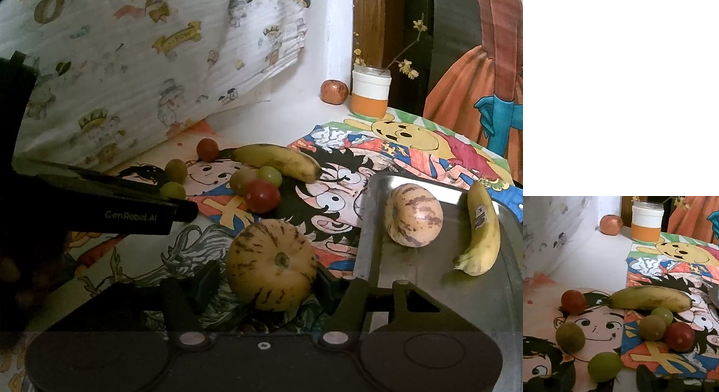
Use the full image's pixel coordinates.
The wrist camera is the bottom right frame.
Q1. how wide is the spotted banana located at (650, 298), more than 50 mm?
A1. No

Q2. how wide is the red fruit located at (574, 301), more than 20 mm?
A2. Yes

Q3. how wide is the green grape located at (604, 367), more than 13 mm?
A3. Yes

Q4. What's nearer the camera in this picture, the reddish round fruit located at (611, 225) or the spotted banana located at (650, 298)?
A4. The spotted banana is closer to the camera.

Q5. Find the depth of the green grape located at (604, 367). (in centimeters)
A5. About 15.5 cm from the camera.

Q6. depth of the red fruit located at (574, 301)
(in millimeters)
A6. Estimated at 226 mm.

